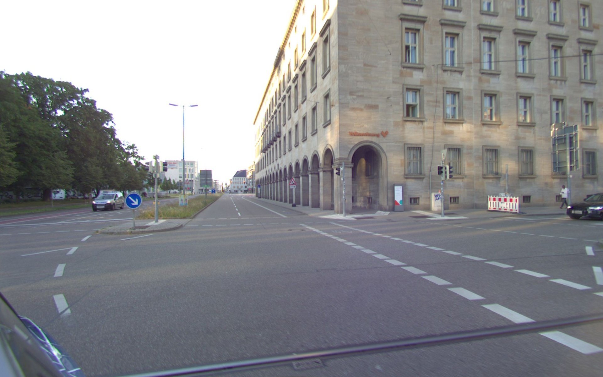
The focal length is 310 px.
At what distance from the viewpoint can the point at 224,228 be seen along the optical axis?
14593mm

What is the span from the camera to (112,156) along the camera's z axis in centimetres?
6207

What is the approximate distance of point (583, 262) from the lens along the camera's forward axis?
6.39m

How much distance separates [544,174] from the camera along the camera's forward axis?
25.3 meters

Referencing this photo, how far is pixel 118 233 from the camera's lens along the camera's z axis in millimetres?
11914

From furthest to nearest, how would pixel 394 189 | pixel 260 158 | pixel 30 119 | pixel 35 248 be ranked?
pixel 260 158 > pixel 30 119 > pixel 394 189 > pixel 35 248

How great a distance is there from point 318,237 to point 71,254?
7217mm

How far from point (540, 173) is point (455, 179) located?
7.89m

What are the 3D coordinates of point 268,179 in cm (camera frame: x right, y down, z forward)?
(-516, -148, 5819)

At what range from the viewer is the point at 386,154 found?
879 inches

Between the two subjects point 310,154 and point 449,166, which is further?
point 310,154

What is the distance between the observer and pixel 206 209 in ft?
101

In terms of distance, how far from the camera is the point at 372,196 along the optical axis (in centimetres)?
2440

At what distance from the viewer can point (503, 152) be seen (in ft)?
80.5

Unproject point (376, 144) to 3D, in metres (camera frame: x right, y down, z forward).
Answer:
(5.61, -2.98, 22.14)

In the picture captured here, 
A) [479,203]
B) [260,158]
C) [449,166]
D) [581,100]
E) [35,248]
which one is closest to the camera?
[35,248]

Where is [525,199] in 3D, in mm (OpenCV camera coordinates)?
(18354, 928, 25133)

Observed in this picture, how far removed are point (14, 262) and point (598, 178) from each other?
123ft

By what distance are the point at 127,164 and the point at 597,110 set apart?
81.5 m

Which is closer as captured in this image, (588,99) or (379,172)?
(379,172)

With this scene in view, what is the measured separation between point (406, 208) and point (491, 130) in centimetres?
944

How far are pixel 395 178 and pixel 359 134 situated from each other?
13.3 feet

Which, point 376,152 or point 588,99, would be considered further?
point 588,99
